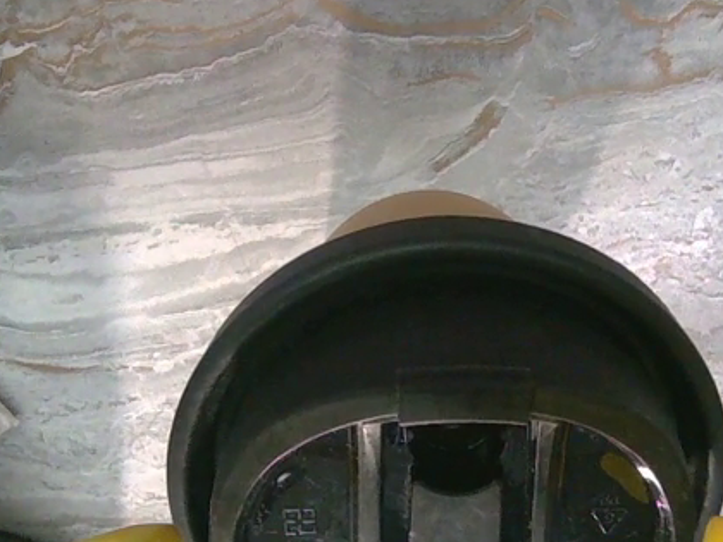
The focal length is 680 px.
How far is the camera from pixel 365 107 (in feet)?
0.578

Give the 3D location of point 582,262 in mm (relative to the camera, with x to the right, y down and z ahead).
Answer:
(30, -1, 88)

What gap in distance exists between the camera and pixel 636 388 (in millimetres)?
84

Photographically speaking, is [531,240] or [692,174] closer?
[531,240]

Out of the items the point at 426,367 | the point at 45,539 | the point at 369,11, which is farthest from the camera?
the point at 45,539

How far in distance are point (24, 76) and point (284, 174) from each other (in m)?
0.067

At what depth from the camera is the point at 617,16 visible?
0.542ft

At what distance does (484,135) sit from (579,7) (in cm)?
3.8

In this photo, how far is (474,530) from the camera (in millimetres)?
88

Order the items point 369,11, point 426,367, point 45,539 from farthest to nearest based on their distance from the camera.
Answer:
point 45,539
point 369,11
point 426,367

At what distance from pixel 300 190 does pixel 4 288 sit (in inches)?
3.48

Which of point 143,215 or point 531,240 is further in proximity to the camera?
point 143,215

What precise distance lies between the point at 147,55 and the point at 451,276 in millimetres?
119

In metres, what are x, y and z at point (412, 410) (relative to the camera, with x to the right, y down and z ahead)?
(0.006, 0.016, 0.078)

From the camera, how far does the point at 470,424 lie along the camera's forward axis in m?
0.085

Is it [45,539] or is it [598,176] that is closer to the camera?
[598,176]

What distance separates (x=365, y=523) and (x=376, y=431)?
0.048 ft

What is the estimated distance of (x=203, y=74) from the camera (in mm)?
176

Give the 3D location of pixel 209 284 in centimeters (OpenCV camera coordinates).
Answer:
(-4.2, 0.4, 19.5)

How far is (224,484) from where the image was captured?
0.090m

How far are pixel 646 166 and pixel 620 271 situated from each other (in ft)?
0.327

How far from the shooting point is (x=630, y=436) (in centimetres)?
8.0

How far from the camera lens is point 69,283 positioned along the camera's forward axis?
196 millimetres
